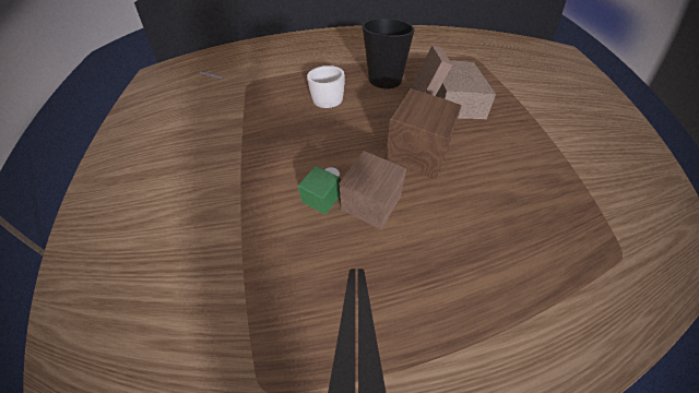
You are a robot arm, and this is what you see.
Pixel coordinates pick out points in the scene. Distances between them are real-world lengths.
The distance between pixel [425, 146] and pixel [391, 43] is 0.16m.
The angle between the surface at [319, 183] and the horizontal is 0°.
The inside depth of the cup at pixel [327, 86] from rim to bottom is 0.03m.
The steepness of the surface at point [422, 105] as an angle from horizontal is 0°.
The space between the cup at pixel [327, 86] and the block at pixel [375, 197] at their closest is 0.13m.
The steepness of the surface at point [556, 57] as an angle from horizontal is 0°.
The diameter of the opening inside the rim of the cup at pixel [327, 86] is 0.04m.
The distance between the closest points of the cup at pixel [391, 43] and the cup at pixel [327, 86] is 0.04m.
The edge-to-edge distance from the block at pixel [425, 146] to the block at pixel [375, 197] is 0.03m.
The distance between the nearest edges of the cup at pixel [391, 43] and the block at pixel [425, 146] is 0.08m.
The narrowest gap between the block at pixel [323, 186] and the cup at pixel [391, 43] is 0.19m.
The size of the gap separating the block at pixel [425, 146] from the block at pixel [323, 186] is 0.06m.
